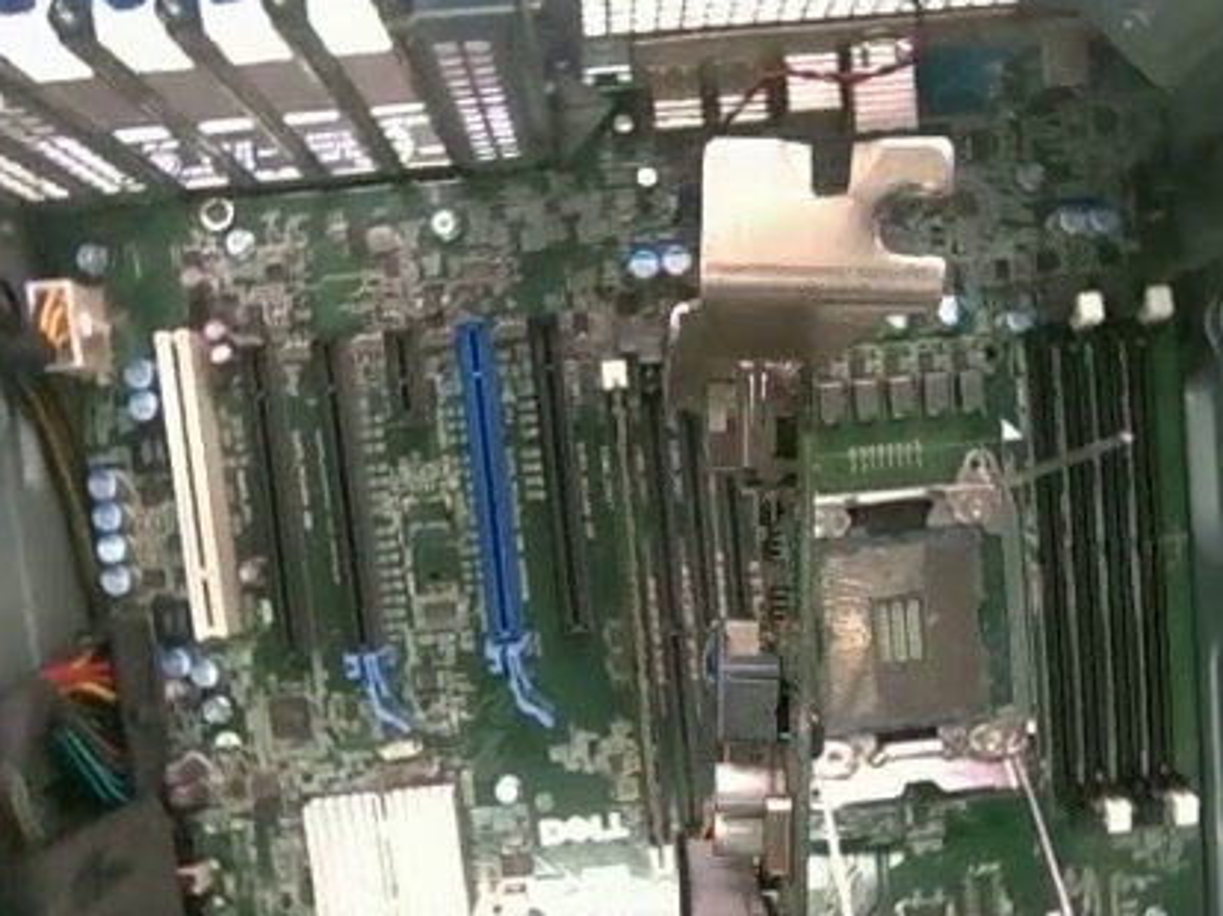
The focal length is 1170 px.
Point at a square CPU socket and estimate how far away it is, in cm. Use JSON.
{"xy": [902, 595], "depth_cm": 34.6}
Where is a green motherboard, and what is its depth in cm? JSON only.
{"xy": [376, 698], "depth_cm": 32.9}
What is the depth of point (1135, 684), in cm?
35.2
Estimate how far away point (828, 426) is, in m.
0.34
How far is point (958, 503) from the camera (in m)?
0.34
